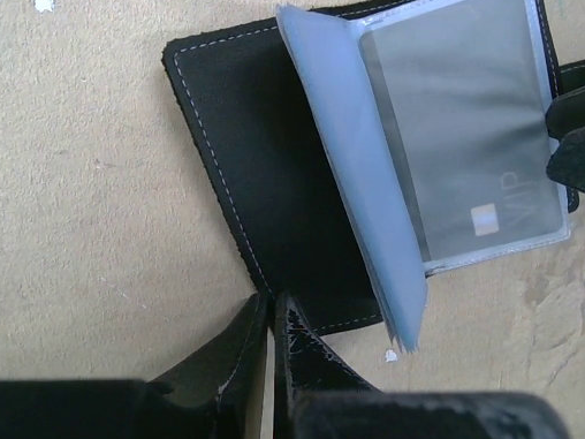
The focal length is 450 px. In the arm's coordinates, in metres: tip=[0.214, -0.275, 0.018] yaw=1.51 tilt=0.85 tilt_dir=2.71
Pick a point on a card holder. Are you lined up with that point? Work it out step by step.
Card holder: pixel (234, 80)
Going straight down, the gripper lands at: (266, 299)
Offset right in the image ~ -0.013 m
Offset up in the image ~ 0.070 m
Image right, in the arm's axes = (cos(yaw), sin(yaw)) = (cos(1.51), sin(1.51)) = (0.061, 0.998)
Image up, in the arm's axes = (-sin(yaw), cos(yaw)) = (-0.998, 0.061)
Move = offset right * image right + offset up * image up = -0.013 * (0.061, 0.998) + 0.070 * (-0.998, 0.061) = (-0.071, -0.009) m
New position = tip + move = (0.214, -0.275) + (-0.071, -0.009) = (0.143, -0.284) m
Distance to move = sqrt((-0.071)**2 + (-0.009)**2) = 0.072 m
Lined up (within 0.02 m)? 0.072 >= 0.02, so no
